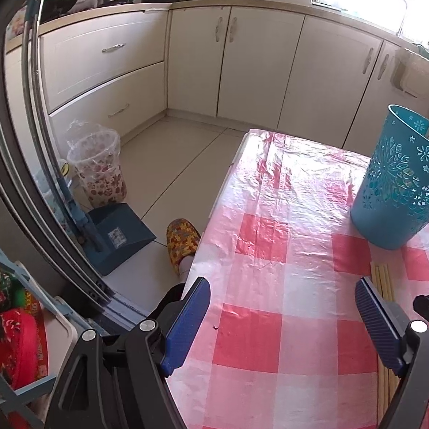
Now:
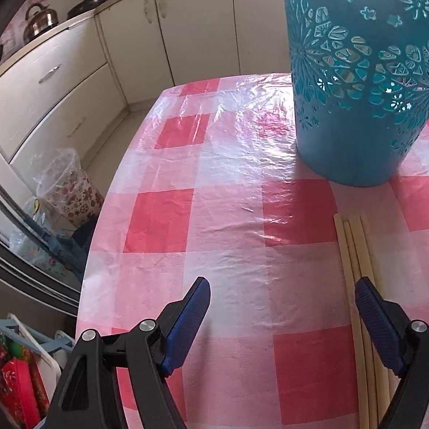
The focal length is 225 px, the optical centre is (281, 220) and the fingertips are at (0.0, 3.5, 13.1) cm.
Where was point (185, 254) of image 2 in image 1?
[285, 264]
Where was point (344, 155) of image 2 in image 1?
[383, 229]
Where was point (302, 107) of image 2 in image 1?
[369, 196]
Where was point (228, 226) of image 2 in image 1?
[312, 254]
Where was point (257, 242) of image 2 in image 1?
[329, 267]
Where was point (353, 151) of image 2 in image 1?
[389, 228]
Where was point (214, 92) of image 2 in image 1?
[292, 150]
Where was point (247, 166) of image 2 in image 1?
[321, 218]
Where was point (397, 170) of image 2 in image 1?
[406, 243]
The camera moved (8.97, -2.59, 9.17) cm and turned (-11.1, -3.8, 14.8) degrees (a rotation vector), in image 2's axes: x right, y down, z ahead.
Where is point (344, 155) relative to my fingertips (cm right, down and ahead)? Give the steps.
Match in image 1: (383, 229)
Lens distortion: too large to triangulate
Depth ≈ 14.8 cm
Right of the camera ≈ 4.4 cm
Down from the camera ≈ -4.6 cm
From the fingertips = (right, down, depth) − fingertips = (4.4, -4.6, 14.8) − (0.0, 3.5, 13.1) = (4.4, -8.1, 1.7) cm
Would closing now pinch that exact spot? no
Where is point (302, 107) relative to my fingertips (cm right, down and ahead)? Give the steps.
Match in image 1: (369, 196)
Lens distortion: too large to triangulate
Depth ≈ 14.3 cm
Right of the camera ≈ 1.5 cm
Down from the camera ≈ -7.9 cm
From the fingertips = (right, down, depth) − fingertips = (1.5, -7.9, 14.3) − (0.0, 3.5, 13.1) = (1.5, -11.4, 1.2) cm
Would closing now pinch that exact spot? no
